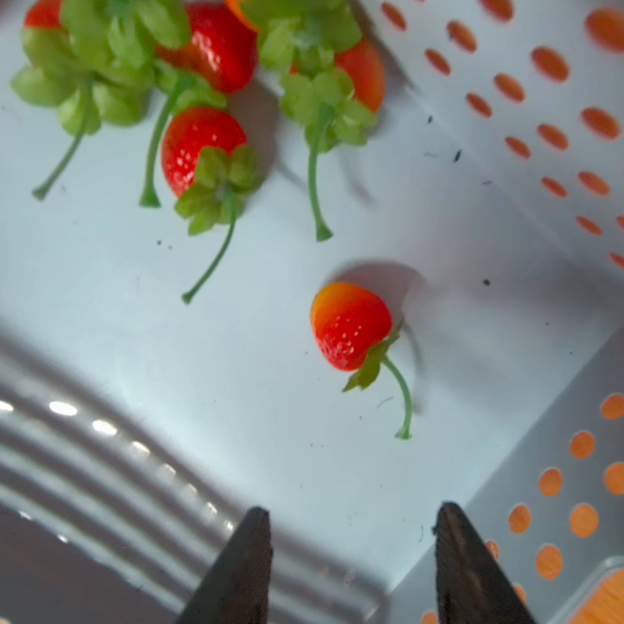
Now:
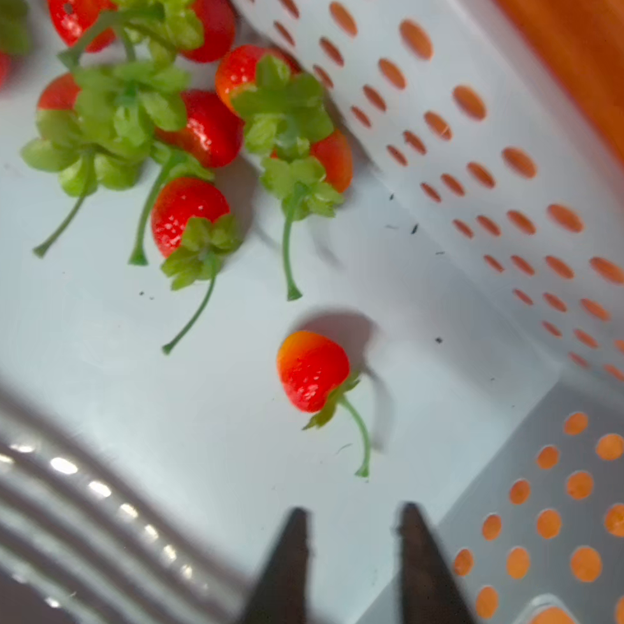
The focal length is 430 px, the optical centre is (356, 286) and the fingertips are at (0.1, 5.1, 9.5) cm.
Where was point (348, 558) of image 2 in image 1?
[393, 515]
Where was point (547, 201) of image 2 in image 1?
out of view
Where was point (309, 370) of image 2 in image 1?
[347, 325]
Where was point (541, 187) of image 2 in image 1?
out of view
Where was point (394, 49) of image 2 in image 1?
out of view
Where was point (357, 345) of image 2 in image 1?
[397, 297]
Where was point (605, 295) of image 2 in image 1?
out of view
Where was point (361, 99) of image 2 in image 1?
out of view
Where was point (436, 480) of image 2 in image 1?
[486, 436]
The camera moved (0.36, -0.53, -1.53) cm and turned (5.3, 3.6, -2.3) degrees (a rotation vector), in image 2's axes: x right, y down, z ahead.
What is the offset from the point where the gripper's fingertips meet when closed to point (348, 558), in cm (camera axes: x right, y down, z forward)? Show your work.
Same point in image 1: (393, 515)
Lens distortion: small, but non-square pixels can throw off triangulation
Depth ≈ 16.2 cm
Right of the camera ≈ -0.3 cm
Down from the camera ≈ 9.6 cm
From the fingertips = (right, down, depth) - fingertips = (-0.3, 9.6, 16.2) - (0.1, 5.1, 9.5) = (-0.4, 4.5, 6.7) cm
Between the fingers? no
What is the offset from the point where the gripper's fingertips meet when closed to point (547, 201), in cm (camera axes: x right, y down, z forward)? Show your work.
Same point in image 1: out of view, so can't triangulate
Depth ≈ 9.1 cm
Right of the camera = (x - centre x) * depth / focal length = (547 - 356) * 9.1 / 430 = 4.0 cm
Down from the camera = (y - centre y) * depth / focal length = (201 - 286) * 9.1 / 430 = -1.8 cm
From the fingertips = (right, down, depth) - fingertips = (4.0, -1.8, 9.1) - (0.1, 5.1, 9.5) = (3.9, -6.9, -0.4) cm
Between the fingers? no
